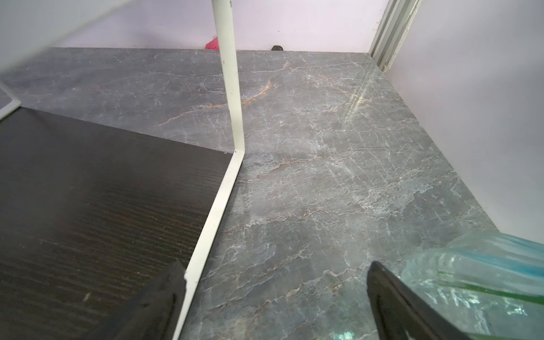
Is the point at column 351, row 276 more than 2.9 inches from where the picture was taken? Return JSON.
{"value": true}
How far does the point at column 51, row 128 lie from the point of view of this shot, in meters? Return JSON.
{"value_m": 0.23}
